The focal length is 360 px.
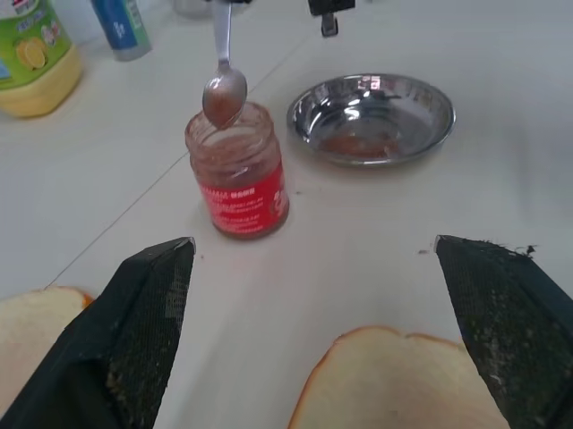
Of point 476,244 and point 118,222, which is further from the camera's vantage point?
point 118,222

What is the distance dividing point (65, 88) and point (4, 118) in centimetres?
8.3

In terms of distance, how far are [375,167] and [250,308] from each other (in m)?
0.15

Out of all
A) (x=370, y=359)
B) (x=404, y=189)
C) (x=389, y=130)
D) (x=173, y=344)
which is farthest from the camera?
(x=389, y=130)

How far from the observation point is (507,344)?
7.0cm

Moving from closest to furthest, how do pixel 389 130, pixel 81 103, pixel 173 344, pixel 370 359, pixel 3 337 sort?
pixel 173 344 < pixel 370 359 < pixel 3 337 < pixel 389 130 < pixel 81 103

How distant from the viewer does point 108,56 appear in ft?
1.74

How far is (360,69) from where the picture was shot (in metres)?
0.40

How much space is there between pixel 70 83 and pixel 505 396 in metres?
0.54

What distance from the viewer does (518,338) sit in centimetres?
6.6

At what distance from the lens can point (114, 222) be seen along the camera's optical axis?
27.9cm

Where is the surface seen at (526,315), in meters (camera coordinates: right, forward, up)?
(0.044, 0.064, -0.018)

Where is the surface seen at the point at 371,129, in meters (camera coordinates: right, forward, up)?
(0.076, 0.317, 0.079)

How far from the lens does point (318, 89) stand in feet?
1.09

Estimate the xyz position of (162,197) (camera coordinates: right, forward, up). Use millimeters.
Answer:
(-103, 292, 16)

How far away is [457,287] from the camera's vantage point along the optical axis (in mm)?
90

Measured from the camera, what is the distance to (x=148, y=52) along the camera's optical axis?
52.3 centimetres

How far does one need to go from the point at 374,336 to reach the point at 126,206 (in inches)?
8.68

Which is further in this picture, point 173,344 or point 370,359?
point 370,359

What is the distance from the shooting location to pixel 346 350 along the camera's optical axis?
0.565ft

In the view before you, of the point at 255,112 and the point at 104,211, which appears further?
the point at 104,211

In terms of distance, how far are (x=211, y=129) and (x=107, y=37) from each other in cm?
37.1

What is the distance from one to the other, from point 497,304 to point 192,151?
0.17 meters
